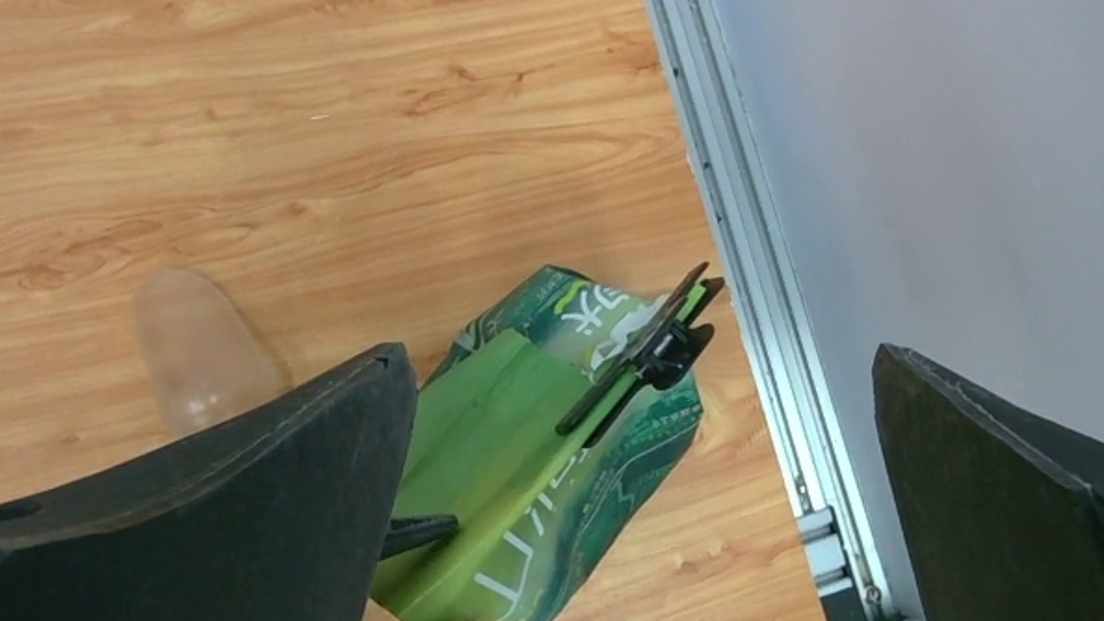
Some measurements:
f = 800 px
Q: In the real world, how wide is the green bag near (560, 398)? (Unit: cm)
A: 16.8
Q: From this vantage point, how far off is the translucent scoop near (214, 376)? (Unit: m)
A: 0.480
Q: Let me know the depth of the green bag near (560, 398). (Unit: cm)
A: 34.5
